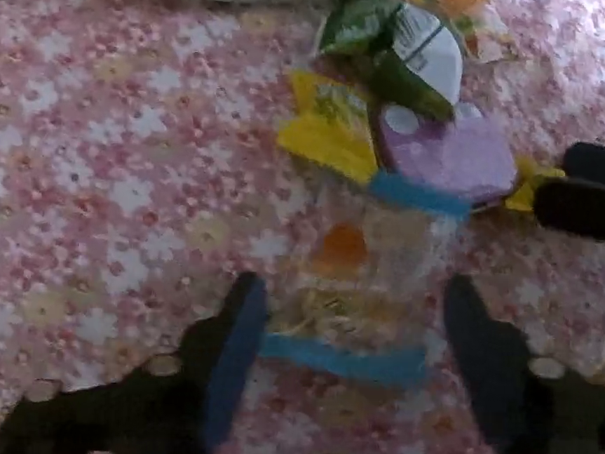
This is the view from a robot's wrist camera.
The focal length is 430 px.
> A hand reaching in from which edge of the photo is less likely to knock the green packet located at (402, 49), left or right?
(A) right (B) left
B
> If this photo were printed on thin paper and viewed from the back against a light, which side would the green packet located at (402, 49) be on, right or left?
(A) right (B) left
B
